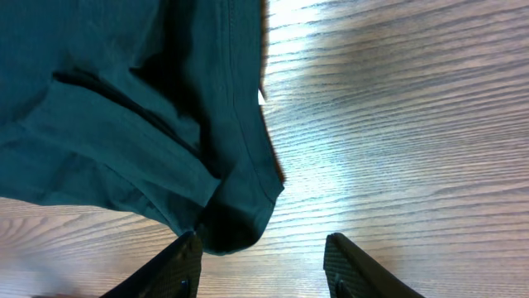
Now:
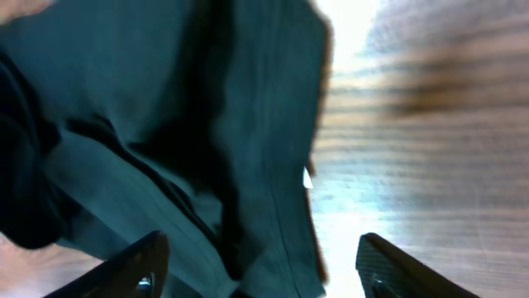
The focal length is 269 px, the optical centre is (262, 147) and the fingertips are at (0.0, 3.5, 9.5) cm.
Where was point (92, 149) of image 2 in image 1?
[82, 98]
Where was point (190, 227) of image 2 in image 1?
[176, 147]
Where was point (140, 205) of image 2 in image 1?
[131, 139]
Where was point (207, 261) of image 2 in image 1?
[193, 171]
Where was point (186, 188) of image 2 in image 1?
[170, 115]
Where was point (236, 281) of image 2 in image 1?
[218, 179]
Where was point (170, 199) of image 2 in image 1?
[157, 128]
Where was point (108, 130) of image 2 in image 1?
[92, 80]
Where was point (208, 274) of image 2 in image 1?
[195, 181]
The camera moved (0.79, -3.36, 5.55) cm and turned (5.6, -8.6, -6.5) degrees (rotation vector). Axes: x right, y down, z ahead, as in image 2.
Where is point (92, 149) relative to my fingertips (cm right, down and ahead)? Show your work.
Same point in image 1: (82, 98)
Lens distortion: small
With the camera's turn undone = (82, 98) rotated by (-5.6, 8.6, 6.5) degrees = (142, 112)
Shift in x = 142 − 92 = 50 px
Pixels from centre = 142 − 262 = -120 px
Depth = (focal length × move right − pixels from centre × move ahead) / shift = (269 × 0.79 − (-120) × 5.55) / 50 = (212.51 − (-666)) / 50 = 878.51 / 50 = 17.6 cm
Right of the camera = (x − centre x) × depth / focal length = (92 − 262) × 17.6 / 269 = -11.1 cm
Down from the camera = (y − centre y) × depth / focal length = (149 − 147) × 17.6 / 269 = 0.1 cm
Offset = (right, down, depth) − fingertips = (-11.1, 0.1, 17.6) − (0.0, 3.5, 9.5) = (-11.1, -3.4, 8.1) cm
Between the fingers? no
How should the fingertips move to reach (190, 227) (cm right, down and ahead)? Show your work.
Same point in image 1: (176, 147)
Lens distortion: small
With the camera's turn undone = (176, 147) rotated by (-5.6, 8.6, 6.5) degrees = (218, 166)
Shift in y = 166 − 227 = -61 px
Pixels from centre = 166 − 147 = 19 px
Depth = (focal length × move down − pixels from centre × move ahead) / shift = (269 × (-3.36) − 19 × 5.55) / (-61) = (-903.84 − 105.45) / (-61) = -1009.29 / (-61) = 16.5 cm
Right of the camera = (x − centre x) × depth / focal length = (190 − 262) × 16.5 / 269 = -4.4 cm
Down from the camera = (y − centre y) × depth / focal length = (227 − 147) × 16.5 / 269 = 4.9 cm
Offset = (right, down, depth) − fingertips = (-4.4, 4.9, 16.5) − (0.0, 3.5, 9.5) = (-4.4, 1.4, 7.0) cm
Between the fingers? no
